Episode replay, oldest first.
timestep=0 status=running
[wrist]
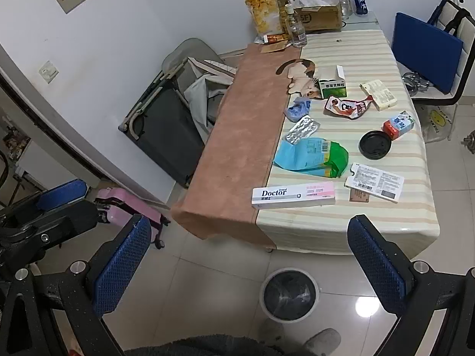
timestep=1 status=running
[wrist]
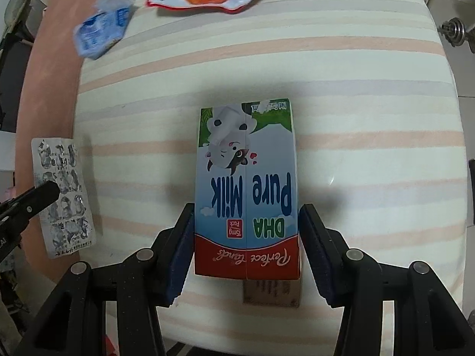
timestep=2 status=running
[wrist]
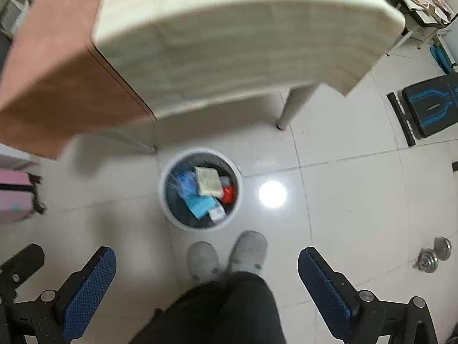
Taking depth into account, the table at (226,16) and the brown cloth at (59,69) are 9.4 inches apart.
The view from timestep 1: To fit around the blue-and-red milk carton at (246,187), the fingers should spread 1.8 inches.
